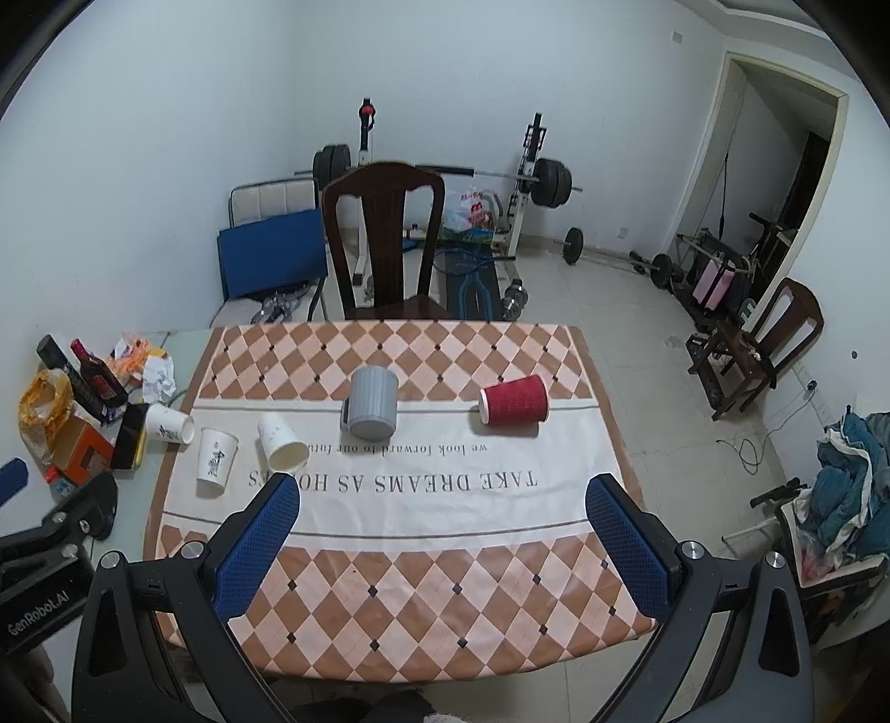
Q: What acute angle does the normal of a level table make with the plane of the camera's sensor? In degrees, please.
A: 47
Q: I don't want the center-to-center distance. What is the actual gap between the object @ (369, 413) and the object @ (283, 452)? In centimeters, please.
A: 6.5
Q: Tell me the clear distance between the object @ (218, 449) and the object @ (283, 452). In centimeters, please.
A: 5.0
